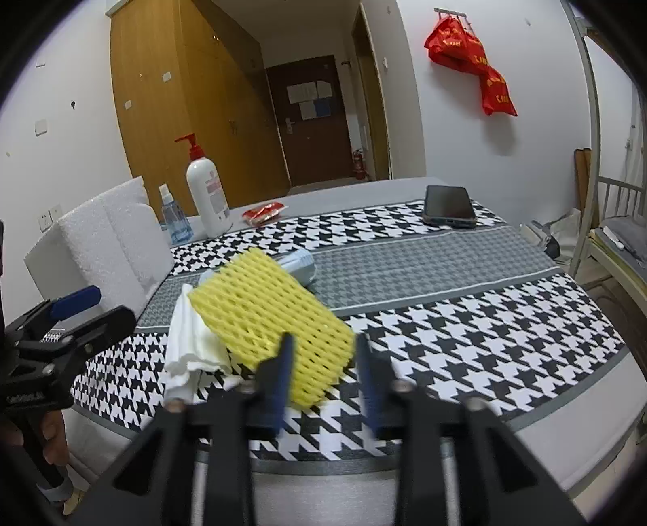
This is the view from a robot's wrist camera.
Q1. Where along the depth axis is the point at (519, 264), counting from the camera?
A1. About 0.206 metres from the camera.

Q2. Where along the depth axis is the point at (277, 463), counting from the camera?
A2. About 0.109 metres from the camera.

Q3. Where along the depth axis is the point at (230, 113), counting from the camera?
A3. About 1.657 metres from the camera.

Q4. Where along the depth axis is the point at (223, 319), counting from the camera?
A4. About 0.141 metres from the camera.

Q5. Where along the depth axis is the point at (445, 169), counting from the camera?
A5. About 1.155 metres from the camera.

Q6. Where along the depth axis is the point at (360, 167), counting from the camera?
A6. About 3.431 metres from the camera.

